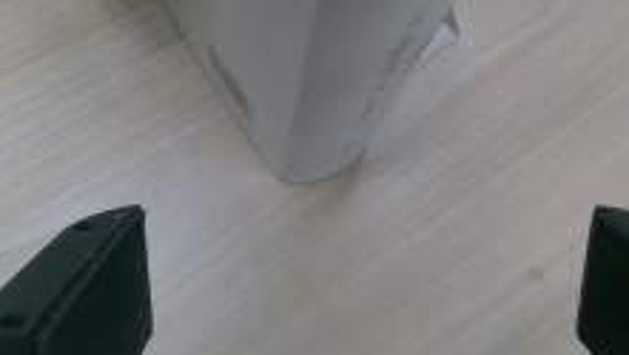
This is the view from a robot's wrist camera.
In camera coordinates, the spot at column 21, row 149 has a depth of 21.7 centimetres.
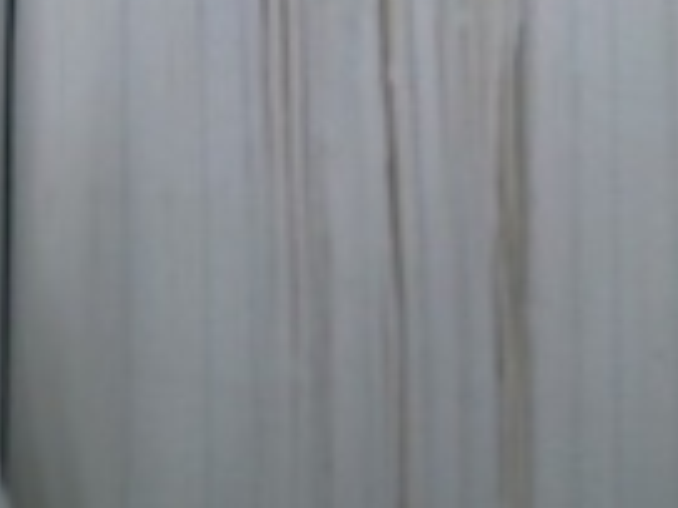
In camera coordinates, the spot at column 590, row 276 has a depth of 6.8 centimetres.
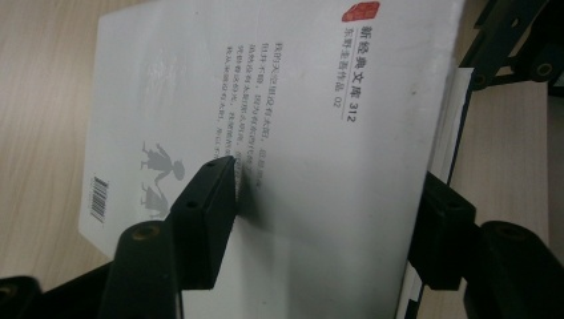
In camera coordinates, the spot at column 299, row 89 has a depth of 8.8 centimetres.
